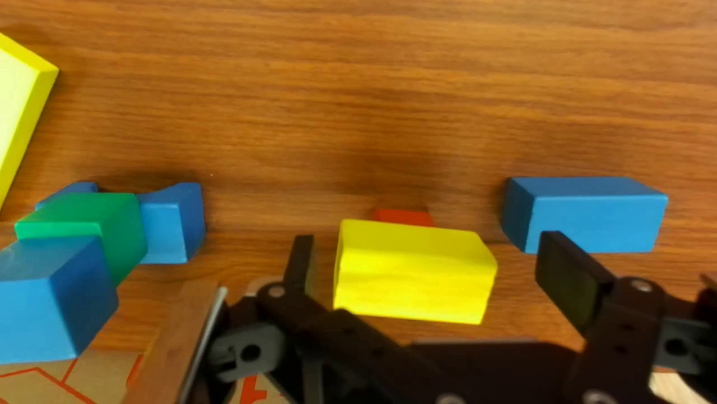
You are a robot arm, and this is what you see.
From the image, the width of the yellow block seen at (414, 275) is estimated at 38 mm.
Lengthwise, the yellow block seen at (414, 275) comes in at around 61 mm.
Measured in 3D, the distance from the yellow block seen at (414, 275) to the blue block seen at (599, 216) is 88 mm.
